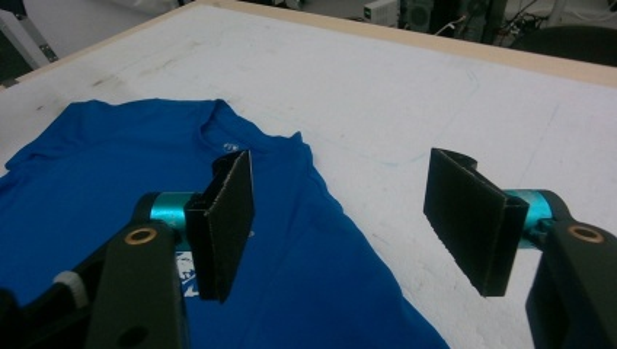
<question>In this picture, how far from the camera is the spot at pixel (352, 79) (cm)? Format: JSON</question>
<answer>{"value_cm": 36.8}</answer>
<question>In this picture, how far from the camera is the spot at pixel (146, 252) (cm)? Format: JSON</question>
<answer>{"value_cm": 6.3}</answer>
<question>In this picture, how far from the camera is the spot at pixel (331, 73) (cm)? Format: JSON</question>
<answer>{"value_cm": 38.5}</answer>
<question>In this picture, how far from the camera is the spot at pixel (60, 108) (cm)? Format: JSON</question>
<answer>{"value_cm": 42.7}</answer>
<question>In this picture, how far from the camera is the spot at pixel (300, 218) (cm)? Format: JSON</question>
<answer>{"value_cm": 23.0}</answer>
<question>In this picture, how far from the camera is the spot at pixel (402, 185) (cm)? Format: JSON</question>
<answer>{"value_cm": 24.9}</answer>
